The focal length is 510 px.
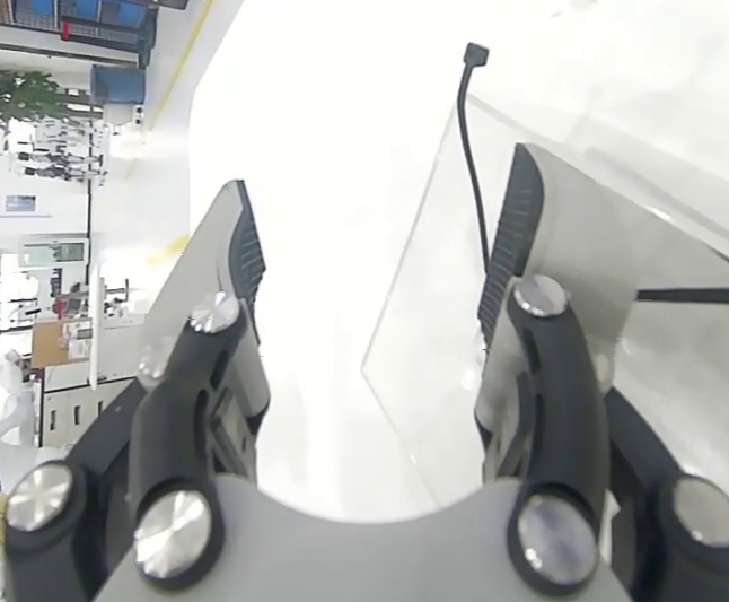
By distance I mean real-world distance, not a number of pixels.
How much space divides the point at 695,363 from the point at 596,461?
0.063m

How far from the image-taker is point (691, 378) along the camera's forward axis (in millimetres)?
119

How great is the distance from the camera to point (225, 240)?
105 mm

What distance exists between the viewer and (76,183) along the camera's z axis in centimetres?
586.8

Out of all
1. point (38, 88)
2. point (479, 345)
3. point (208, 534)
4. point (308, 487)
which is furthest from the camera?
point (38, 88)

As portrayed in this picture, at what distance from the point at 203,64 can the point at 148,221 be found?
1.955m

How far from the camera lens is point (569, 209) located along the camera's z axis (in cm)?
8.9

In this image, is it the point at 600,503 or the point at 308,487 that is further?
the point at 308,487

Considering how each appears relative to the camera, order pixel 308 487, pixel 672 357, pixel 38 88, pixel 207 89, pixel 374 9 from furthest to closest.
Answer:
pixel 38 88, pixel 207 89, pixel 308 487, pixel 374 9, pixel 672 357

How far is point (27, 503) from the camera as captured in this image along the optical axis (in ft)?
0.252

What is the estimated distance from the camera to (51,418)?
292.9cm

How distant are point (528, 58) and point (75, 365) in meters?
3.109

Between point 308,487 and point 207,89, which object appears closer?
point 308,487

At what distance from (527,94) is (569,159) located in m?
0.027

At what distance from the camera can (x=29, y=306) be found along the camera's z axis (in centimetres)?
583.3

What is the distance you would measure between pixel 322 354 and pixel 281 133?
14.8 cm

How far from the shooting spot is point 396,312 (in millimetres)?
220

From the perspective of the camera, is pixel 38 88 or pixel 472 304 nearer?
pixel 472 304

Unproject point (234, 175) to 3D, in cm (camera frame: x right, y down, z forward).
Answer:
(-11.0, -10.9, 41.5)

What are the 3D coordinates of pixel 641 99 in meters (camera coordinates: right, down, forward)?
(0.070, -0.051, 0.116)

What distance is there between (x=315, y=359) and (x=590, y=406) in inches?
8.81

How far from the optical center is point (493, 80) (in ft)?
0.518

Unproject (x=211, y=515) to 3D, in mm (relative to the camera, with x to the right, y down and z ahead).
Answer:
(-18, 24, 67)
